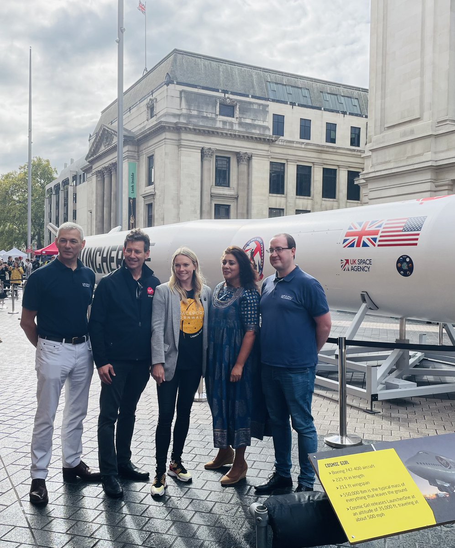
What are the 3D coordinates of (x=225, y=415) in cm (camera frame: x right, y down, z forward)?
(-2, 120, 421)

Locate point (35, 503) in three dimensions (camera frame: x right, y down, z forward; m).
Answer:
(-1.53, 1.82, 3.93)

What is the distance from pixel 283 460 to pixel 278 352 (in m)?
0.94

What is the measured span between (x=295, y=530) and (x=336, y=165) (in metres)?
48.8

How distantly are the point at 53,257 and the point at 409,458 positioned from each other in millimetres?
38113

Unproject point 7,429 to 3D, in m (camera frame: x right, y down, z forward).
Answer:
(-2.54, 1.80, 5.72)

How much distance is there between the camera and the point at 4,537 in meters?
3.45

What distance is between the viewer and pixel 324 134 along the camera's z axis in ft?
159

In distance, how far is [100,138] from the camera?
177 feet

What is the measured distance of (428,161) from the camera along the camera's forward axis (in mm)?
16875

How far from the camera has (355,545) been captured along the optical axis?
3.55 metres

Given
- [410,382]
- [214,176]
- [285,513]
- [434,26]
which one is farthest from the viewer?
[214,176]

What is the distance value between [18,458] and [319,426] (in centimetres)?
340

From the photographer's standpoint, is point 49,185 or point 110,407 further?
point 49,185

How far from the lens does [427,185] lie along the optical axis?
17.2 metres

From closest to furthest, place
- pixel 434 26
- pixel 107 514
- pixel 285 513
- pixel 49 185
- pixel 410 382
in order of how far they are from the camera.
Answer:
pixel 285 513
pixel 107 514
pixel 410 382
pixel 434 26
pixel 49 185

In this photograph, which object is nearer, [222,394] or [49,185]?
[222,394]

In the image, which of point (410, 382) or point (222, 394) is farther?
point (410, 382)

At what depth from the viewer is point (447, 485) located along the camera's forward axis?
2.47m

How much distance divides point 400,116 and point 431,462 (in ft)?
59.2

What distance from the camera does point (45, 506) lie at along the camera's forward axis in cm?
391

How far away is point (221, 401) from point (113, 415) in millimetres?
922

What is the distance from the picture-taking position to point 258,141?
4444 centimetres
